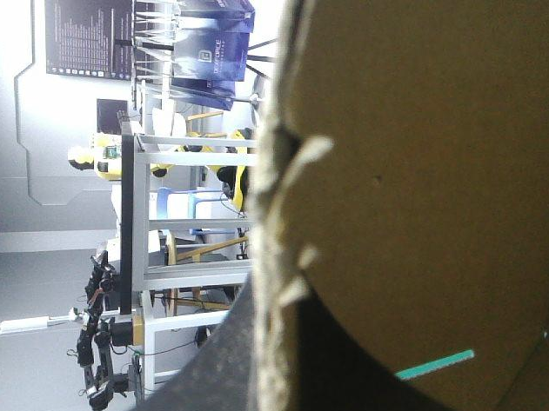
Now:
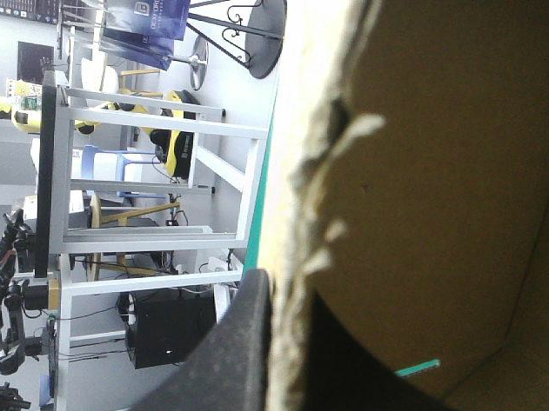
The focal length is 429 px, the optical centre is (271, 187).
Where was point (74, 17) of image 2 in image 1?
[144, 71]
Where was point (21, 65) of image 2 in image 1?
[100, 120]
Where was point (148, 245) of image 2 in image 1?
[220, 278]
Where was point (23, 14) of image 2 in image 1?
[101, 74]
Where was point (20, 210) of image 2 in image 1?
[105, 252]
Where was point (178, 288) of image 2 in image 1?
hidden
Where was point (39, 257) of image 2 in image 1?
[123, 295]
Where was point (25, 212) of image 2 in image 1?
[109, 254]
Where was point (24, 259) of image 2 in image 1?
[110, 297]
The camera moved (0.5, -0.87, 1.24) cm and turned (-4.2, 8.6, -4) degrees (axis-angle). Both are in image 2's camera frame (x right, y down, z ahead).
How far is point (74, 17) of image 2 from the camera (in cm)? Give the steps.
In image 1: (144, 71)
Lens distortion: small
With the camera's turn undone = (144, 71) rotated by (4.2, -8.6, 4) degrees = (76, 17)
Disparity in x = 76 - 74 = 2 px, too small to triangulate
Depth by eye ≈ 254.5 cm
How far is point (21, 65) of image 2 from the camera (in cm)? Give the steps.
In image 1: (100, 120)
Lens distortion: small
With the camera's turn undone = (100, 120) rotated by (4.2, -8.6, 4) degrees = (23, 66)
Disparity in x = 23 - 21 = 2 px, too small to triangulate
Depth by eye ≈ 546.2 cm
